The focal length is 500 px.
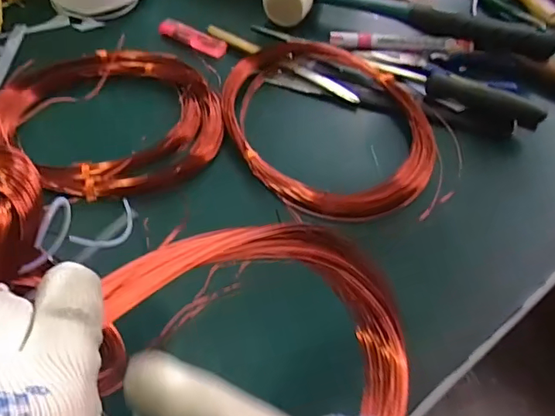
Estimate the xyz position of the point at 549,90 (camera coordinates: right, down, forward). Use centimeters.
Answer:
(26.2, -11.2, 50.8)

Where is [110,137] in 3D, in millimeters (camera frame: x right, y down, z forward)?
(-162, -68, 484)

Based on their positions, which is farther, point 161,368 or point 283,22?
point 283,22

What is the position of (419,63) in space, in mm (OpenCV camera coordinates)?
(138, -140, 510)

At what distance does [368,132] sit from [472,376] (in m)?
0.819

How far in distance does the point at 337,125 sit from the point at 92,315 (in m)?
0.385

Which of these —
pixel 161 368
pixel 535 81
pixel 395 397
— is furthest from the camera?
pixel 535 81

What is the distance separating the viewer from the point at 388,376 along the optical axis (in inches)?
10.35

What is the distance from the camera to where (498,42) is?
0.501 metres

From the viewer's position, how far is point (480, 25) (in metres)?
0.507

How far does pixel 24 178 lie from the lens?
0.830ft

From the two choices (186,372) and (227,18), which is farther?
(227,18)

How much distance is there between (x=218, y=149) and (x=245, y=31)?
17.5cm

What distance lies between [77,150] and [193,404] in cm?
39.7

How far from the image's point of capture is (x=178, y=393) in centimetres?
13.4

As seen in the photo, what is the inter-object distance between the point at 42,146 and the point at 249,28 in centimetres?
25.3

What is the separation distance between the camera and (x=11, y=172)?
253 mm

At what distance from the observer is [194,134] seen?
466mm

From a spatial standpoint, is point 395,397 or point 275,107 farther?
point 275,107

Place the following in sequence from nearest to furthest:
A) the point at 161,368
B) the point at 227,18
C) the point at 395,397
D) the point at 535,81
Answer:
the point at 161,368 → the point at 395,397 → the point at 535,81 → the point at 227,18

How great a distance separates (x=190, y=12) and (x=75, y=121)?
20.4 centimetres

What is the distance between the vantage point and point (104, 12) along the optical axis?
58.7cm

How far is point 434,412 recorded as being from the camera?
102.7cm
